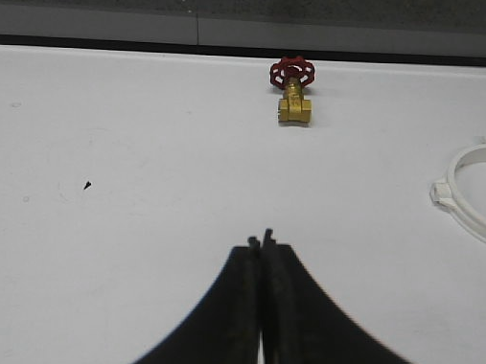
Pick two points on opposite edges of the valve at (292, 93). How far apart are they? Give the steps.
True size ≈ 7.3 cm
Edge pixels: (292, 58), (292, 122)
Size in the image = 122 - 58 = 64 px
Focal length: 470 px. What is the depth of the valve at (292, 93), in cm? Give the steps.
Depth = focal length · true size / size in the image = 470 · 7.3 / 64 = 53.6 cm
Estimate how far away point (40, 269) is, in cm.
37.0
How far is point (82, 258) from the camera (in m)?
0.38
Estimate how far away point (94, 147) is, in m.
0.47
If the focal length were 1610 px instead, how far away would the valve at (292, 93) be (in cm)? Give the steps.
Depth = focal length · true size / size in the image = 1610 · 7.3 / 64 = 183.6 cm
